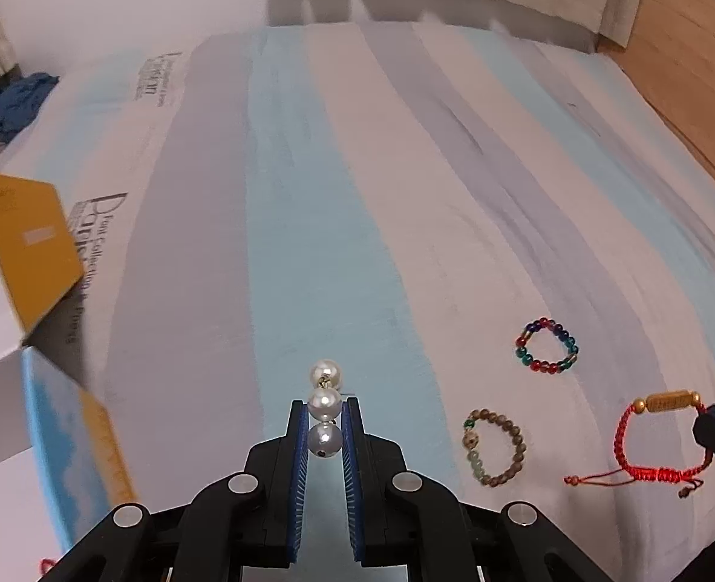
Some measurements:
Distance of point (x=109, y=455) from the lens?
about 22.0 cm
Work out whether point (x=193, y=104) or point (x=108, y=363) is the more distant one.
point (x=193, y=104)
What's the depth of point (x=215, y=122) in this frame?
about 57.1 cm
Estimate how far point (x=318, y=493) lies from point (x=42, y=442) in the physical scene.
about 19.4 cm
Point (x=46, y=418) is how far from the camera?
about 15.3 cm
